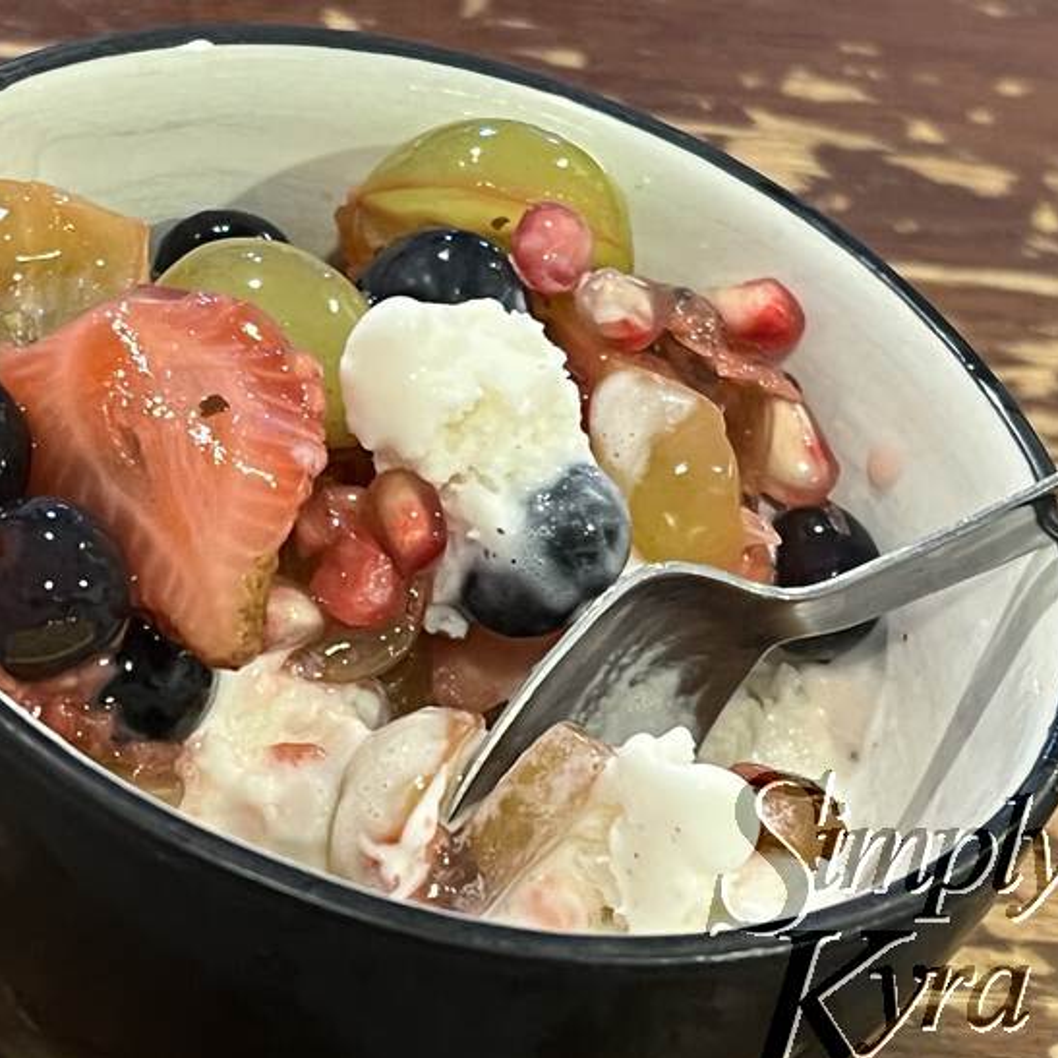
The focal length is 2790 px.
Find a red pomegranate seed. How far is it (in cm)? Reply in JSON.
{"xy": [407, 519], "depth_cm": 22.1}
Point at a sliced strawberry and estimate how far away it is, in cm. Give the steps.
Position in the image: (180, 449)
Edge pixels: (111, 302), (262, 643)
Size in pixels = sqrt((262 - 111)^2 + (643 - 302)^2) = 373 px
Physical size: about 2.8 cm
Depth = focal length * physical size / size in pixels = 2790 * 2.8 / 373 = 20.9 cm
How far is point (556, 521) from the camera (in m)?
0.219
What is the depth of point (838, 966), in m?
0.185
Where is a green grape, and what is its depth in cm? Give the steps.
Position in the image: (482, 190)
Edge pixels: (351, 194), (614, 186)
Size in pixels = sqrt((614 - 351)^2 + (194 - 186)^2) = 263 px
Physical size: about 2.3 cm
Depth = focal length * physical size / size in pixels = 2790 * 2.3 / 263 = 24.4 cm
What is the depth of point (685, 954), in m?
0.179
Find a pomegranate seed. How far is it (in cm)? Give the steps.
Position in the image: (780, 449)
Edge pixels: (730, 391), (824, 501)
Size in pixels = sqrt((824 - 730)^2 + (501 - 391)^2) = 145 px
Physical size: about 1.3 cm
Depth = focal length * physical size / size in pixels = 2790 * 1.3 / 145 = 25.0 cm
